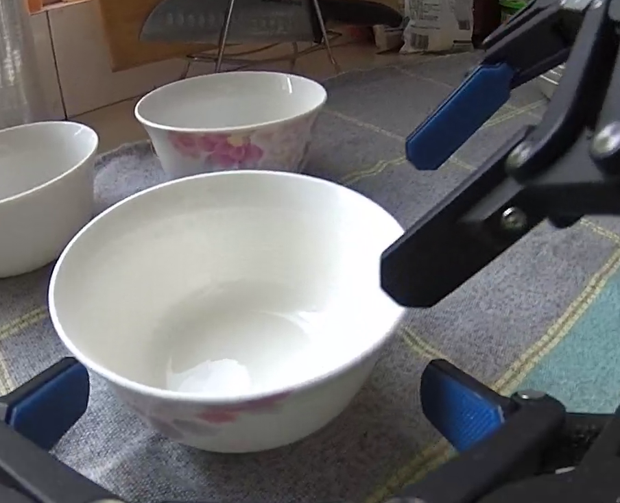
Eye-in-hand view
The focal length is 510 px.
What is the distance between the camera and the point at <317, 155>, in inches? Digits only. 13.3
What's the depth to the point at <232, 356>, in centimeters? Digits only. 18.6
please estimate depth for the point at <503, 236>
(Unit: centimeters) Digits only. 10.7
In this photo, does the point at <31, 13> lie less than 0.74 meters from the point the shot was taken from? yes
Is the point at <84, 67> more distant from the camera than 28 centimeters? yes
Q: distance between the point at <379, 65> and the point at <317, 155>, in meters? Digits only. 0.265
